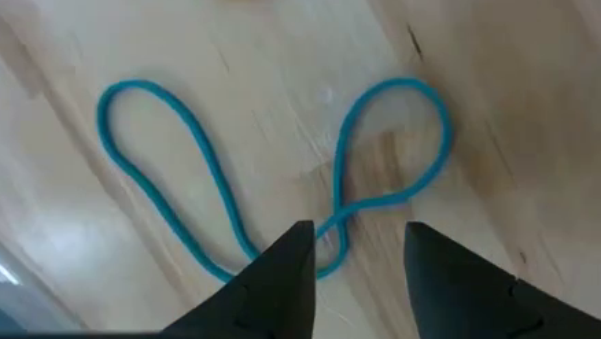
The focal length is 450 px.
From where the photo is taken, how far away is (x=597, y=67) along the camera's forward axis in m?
0.094

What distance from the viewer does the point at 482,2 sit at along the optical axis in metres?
0.098

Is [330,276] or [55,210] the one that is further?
[55,210]

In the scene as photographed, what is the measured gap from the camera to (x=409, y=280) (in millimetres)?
100

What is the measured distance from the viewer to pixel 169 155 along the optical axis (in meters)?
0.137

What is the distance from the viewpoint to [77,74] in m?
0.140

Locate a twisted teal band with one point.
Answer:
(342, 176)

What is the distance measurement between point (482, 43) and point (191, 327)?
0.280 ft

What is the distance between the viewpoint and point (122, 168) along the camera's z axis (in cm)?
14.2

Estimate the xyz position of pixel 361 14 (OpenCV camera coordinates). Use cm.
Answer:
(1.5, -3.8, 10.7)

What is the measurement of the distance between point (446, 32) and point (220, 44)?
0.059m

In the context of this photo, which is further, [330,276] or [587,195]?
[330,276]

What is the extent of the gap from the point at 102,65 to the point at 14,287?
0.100 m

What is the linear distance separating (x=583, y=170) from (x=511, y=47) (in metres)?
0.034

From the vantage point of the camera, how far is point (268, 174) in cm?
12.7

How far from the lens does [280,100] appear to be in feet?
0.394

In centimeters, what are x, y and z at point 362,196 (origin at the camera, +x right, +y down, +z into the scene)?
(1.7, 0.7, 12.0)

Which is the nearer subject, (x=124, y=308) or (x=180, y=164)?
(x=180, y=164)
